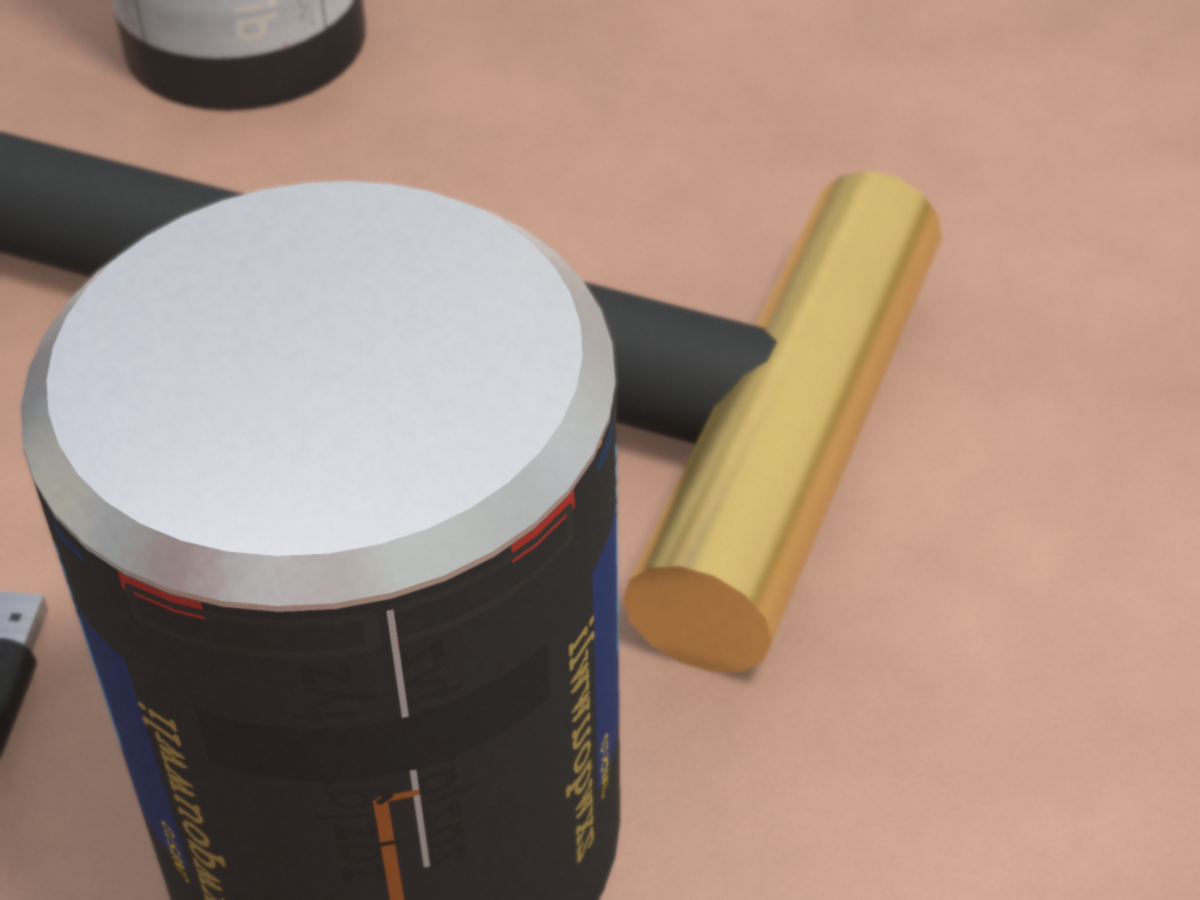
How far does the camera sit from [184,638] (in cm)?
23.5

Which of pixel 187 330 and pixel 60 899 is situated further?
pixel 60 899

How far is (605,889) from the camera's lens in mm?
321

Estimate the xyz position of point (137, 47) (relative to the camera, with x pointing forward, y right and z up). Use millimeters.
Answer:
(458, -106, 92)

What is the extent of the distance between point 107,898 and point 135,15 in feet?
0.703

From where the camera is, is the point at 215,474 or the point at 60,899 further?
the point at 60,899

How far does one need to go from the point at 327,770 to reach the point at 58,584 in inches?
5.25

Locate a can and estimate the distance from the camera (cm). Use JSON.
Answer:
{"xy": [345, 545], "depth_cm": 22.7}

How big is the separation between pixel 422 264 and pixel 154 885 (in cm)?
12.4

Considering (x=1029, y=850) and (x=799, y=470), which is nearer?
(x=1029, y=850)

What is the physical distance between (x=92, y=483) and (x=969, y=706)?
170 mm

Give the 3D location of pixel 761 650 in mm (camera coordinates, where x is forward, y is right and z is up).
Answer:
(340, 27, -34)

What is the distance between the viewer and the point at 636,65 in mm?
471

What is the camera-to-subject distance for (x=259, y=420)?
0.240 metres

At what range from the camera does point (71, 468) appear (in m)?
0.236

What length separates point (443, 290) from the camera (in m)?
0.256

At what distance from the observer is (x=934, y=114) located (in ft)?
1.498

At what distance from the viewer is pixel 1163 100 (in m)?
0.459
